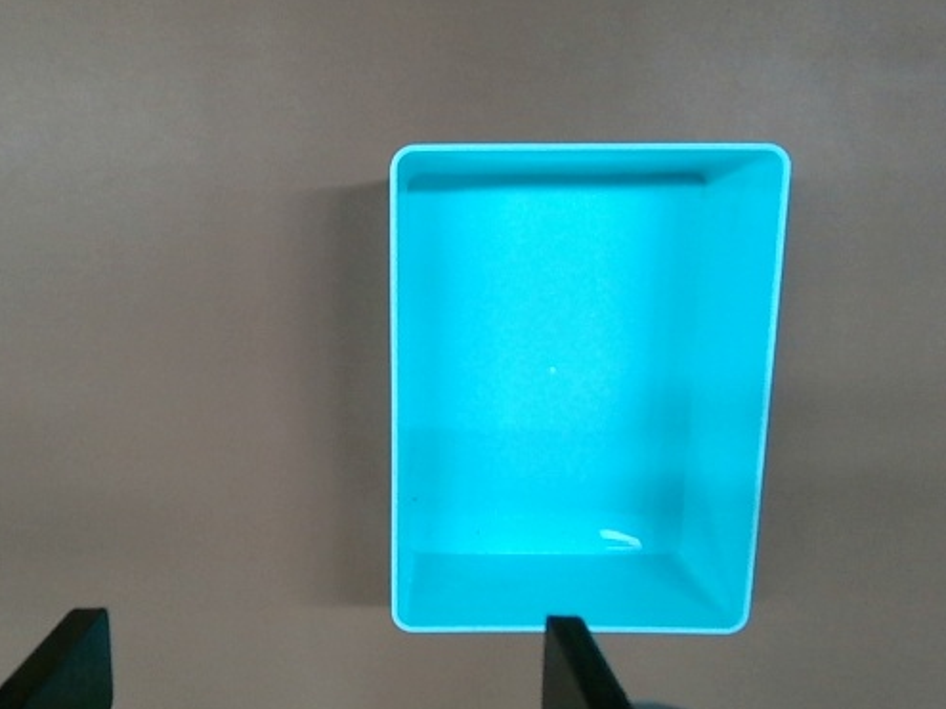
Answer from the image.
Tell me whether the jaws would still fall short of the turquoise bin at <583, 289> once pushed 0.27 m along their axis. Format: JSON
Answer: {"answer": true}
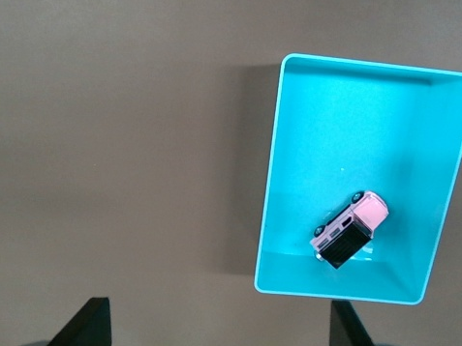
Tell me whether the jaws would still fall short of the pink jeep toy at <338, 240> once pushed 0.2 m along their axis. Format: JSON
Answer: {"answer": true}
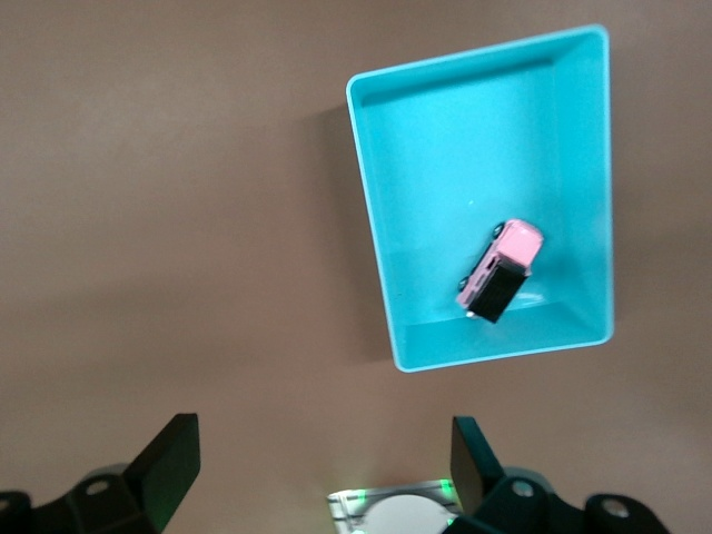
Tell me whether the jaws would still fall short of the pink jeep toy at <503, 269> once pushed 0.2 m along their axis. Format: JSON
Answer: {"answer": true}
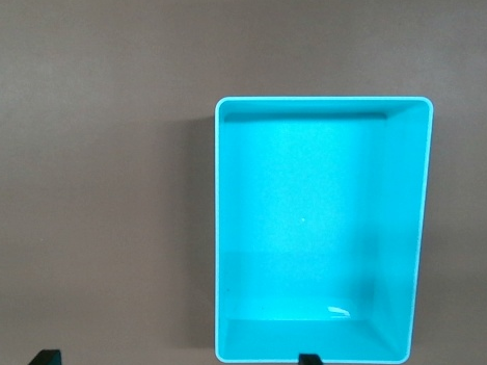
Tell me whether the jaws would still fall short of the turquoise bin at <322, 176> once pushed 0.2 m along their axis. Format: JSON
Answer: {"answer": true}
